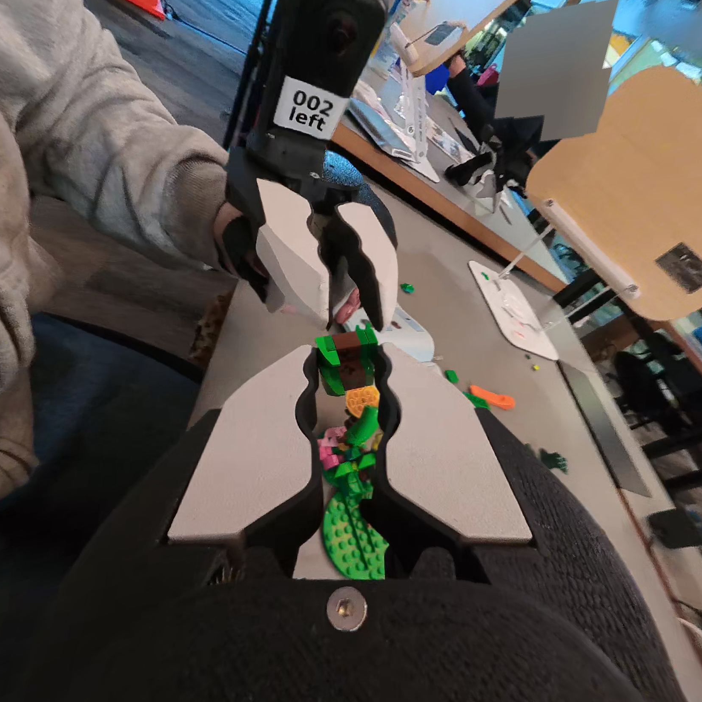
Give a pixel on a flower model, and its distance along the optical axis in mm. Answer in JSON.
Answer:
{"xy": [354, 537], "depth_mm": 236}

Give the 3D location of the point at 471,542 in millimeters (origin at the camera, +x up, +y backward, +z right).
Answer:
(-35, -61, 22)

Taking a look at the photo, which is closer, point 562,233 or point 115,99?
point 115,99

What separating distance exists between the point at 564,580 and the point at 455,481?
24 millimetres

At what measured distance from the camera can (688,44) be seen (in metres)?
4.206

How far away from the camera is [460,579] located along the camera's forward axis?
6.3 cm

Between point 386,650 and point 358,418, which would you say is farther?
point 358,418

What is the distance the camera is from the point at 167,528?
62mm

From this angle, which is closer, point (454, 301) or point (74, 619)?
point (74, 619)

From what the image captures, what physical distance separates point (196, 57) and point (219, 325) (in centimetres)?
270.9

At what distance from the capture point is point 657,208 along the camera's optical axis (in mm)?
536

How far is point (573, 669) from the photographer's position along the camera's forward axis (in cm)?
4.2

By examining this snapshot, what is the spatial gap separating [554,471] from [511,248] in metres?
0.554

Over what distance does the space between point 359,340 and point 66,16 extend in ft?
0.863

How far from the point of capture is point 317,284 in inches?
5.85

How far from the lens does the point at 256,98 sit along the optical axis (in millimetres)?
1032

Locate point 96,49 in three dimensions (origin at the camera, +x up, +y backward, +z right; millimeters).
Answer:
(208, -251, -177)

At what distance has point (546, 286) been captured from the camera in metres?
0.938
